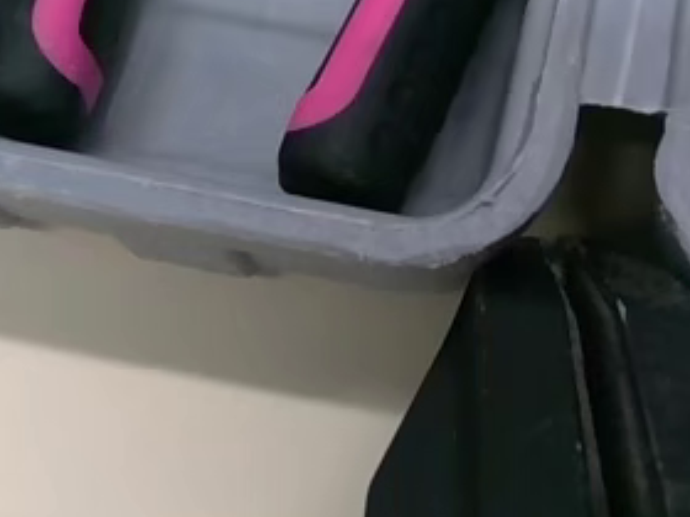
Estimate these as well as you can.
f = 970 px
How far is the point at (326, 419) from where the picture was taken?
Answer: 9.7 cm
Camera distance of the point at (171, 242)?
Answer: 9.4 cm
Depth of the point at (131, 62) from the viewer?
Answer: 10.7 cm
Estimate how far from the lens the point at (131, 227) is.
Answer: 9.2 cm
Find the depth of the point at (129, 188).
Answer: 8.8 cm
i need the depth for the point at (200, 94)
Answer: 10.5 cm
